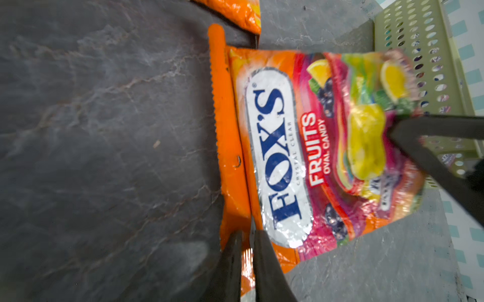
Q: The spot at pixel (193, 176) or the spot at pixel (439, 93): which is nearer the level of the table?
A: the spot at pixel (193, 176)
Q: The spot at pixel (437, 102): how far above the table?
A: 2.6 inches
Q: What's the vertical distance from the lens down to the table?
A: 3.6 inches
